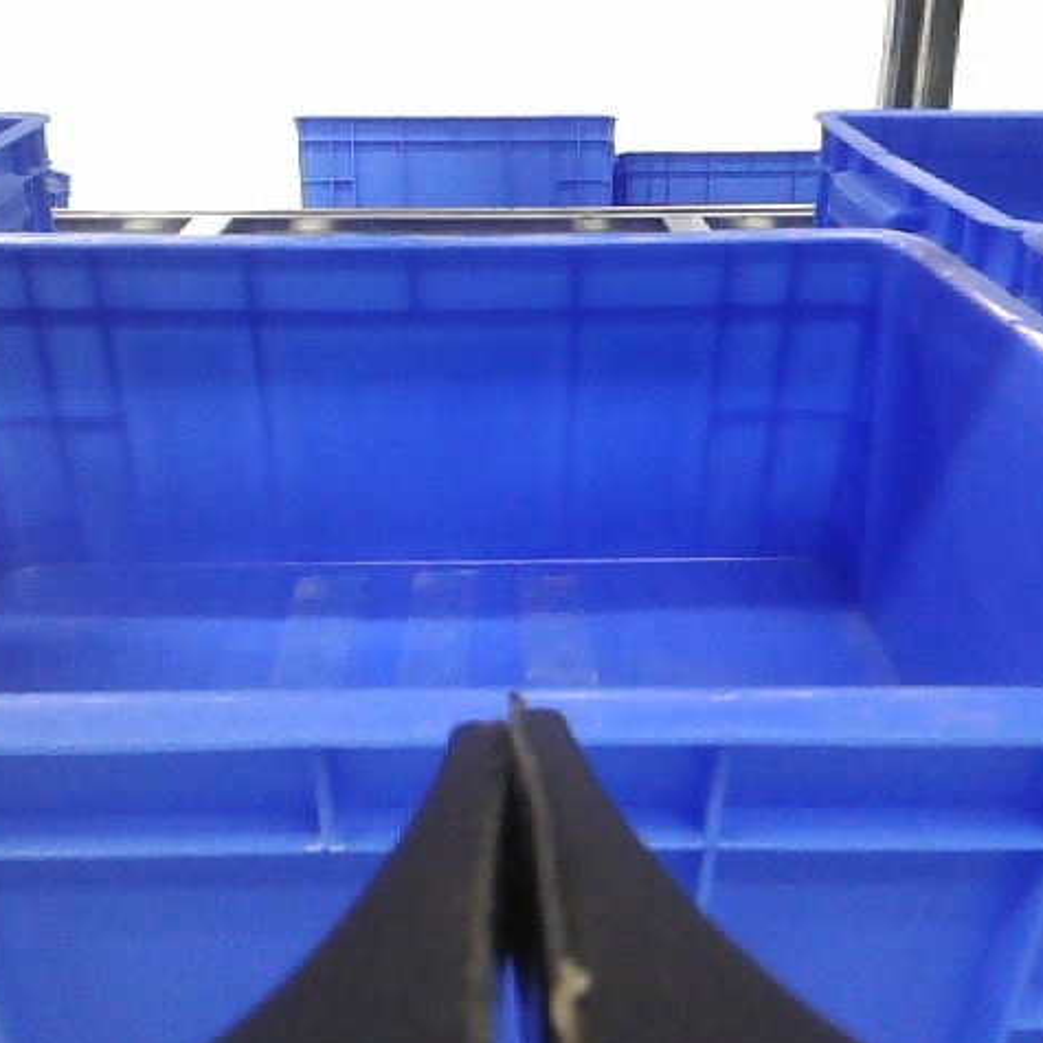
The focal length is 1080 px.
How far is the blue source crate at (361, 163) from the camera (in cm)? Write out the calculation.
Physical span ≈ 42.6 cm
Edge pixels: (301, 162), (613, 162)
Span in pixels = 613 - 301 = 312 px
Distance = focal length × physical span / span in pixels = 1080 × 42.6 / 312 = 147.5 cm
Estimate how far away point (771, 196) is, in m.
1.829
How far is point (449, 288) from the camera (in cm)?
46.1
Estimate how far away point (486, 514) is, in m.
0.514
